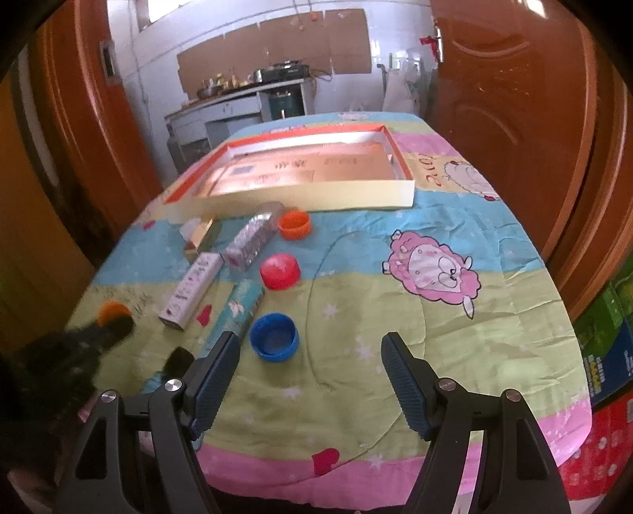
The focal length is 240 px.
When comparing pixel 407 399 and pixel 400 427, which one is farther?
pixel 400 427

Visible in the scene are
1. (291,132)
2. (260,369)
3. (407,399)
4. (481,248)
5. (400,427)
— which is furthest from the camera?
(291,132)

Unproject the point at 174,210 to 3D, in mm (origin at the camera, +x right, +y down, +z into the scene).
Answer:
(-172, -75, 264)

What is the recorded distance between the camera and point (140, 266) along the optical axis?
23.3 cm

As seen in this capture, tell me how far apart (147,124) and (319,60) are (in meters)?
1.987

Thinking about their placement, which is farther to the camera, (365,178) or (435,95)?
(435,95)

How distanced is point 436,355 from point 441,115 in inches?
44.61

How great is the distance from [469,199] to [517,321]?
16.6 cm

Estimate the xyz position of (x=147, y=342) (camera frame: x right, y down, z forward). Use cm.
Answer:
(-13.8, 6.0, 16.5)

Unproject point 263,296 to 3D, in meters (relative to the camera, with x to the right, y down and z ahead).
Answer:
(-0.037, 0.020, 0.180)

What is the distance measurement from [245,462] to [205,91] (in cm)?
217.0

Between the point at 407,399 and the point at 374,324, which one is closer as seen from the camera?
the point at 407,399

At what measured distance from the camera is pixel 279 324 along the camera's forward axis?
0.152m

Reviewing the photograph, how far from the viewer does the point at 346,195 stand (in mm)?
228

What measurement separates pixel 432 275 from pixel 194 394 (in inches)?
6.72

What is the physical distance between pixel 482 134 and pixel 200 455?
92.7 cm

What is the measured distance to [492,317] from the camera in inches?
5.36

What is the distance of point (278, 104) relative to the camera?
150.6 centimetres

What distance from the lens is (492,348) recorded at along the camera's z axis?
121 mm

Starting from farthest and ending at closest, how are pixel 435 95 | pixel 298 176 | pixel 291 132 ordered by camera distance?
pixel 435 95 → pixel 291 132 → pixel 298 176

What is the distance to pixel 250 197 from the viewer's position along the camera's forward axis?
243 millimetres

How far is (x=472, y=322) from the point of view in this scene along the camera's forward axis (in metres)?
0.138

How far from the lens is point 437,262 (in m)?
0.178
